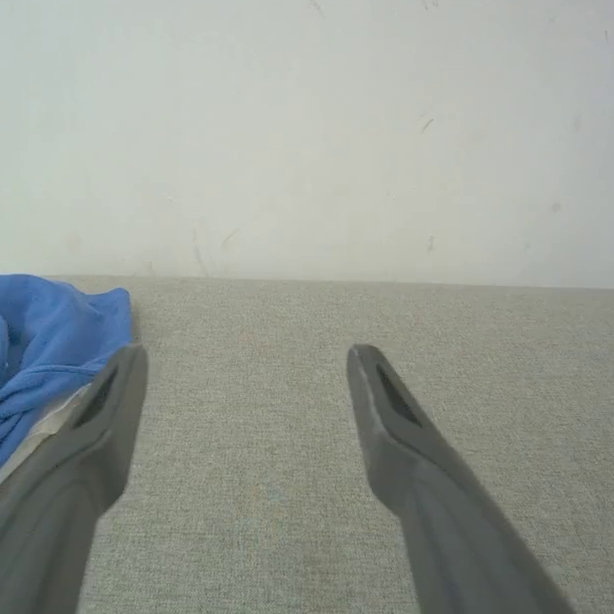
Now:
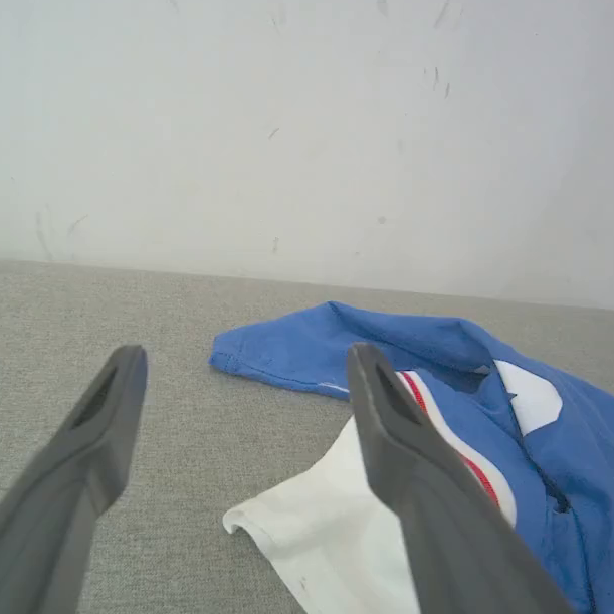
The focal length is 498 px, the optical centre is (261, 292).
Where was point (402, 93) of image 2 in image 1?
[575, 64]
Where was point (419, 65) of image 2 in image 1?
[595, 29]
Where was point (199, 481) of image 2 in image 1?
[375, 517]
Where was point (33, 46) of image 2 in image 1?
[182, 71]
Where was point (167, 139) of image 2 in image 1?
[312, 145]
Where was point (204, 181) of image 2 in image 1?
[351, 184]
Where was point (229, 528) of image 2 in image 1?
hidden
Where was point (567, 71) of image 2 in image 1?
out of view
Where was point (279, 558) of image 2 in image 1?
hidden
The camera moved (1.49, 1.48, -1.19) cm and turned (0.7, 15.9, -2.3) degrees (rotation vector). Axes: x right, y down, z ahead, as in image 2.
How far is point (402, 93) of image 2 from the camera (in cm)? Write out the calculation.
Match in image 1: (575, 64)
Lens distortion: too large to triangulate
Estimated depth ~ 52.9 cm
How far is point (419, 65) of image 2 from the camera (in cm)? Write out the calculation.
Match in image 1: (595, 29)
Lens distortion: too large to triangulate
Estimated depth ~ 51.6 cm
